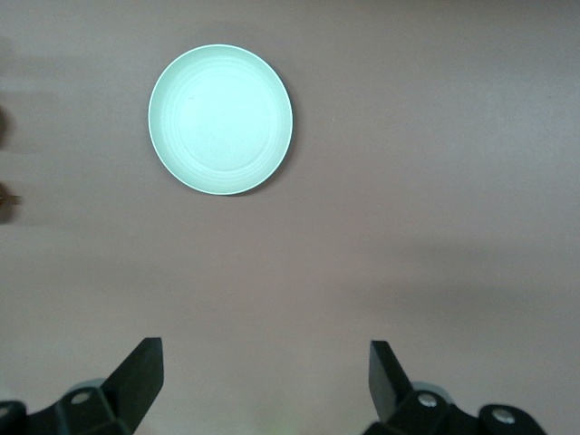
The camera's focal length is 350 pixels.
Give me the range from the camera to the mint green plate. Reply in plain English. It's 56.1 cm away.
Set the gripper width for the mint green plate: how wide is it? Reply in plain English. 22.8 cm, roughly.
